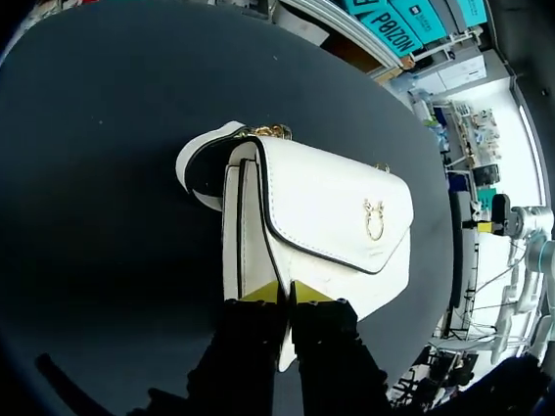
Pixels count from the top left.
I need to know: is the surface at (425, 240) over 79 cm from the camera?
No
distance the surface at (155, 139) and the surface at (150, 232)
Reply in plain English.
~7.1 cm
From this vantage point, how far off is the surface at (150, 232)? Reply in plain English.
Looks like 12.8 cm.
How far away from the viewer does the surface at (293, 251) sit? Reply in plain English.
About 10.5 cm from the camera.
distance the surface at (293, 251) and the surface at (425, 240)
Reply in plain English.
Close to 44.6 cm.
